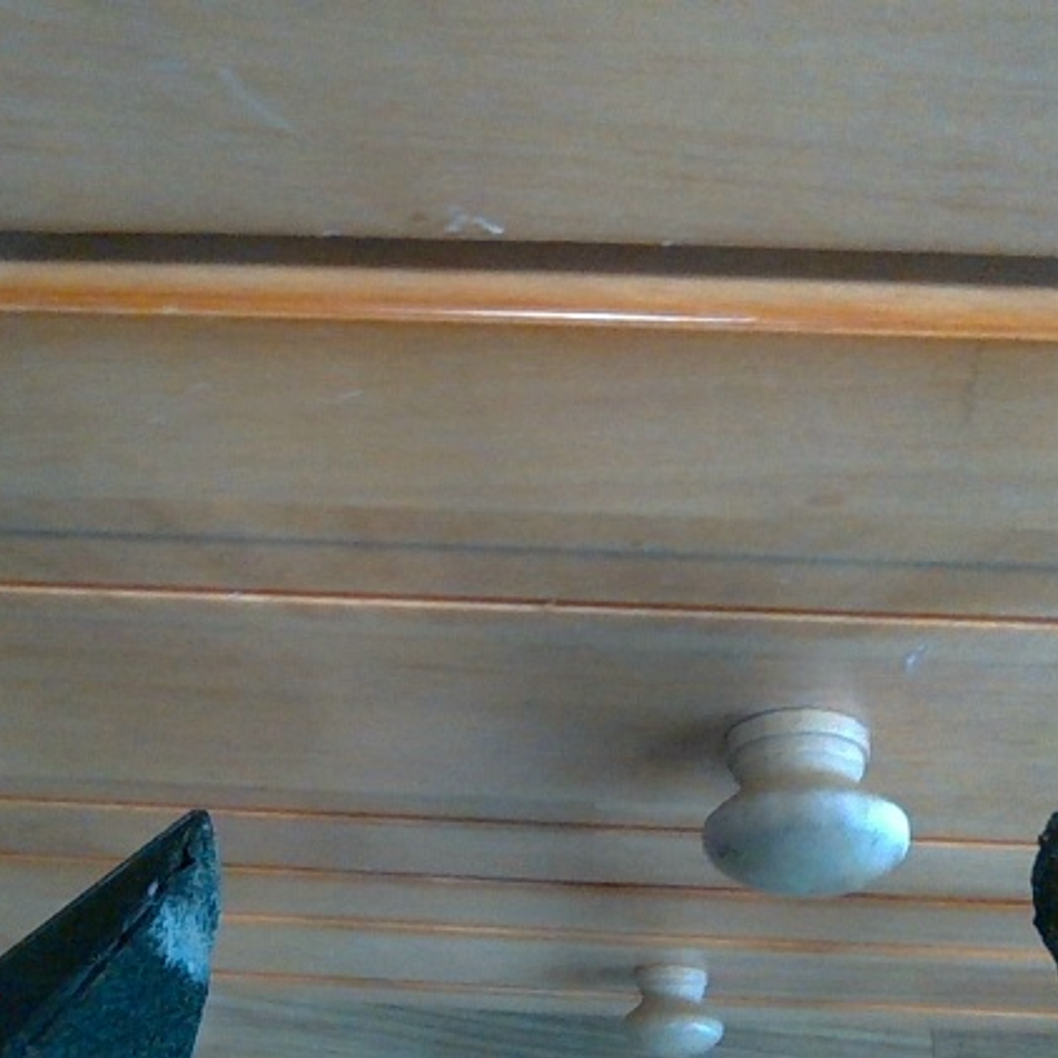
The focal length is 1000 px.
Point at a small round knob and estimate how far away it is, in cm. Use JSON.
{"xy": [801, 828], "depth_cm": 11.5}
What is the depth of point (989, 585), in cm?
9.8
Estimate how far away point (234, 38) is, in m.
0.061
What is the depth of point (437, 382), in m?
0.079
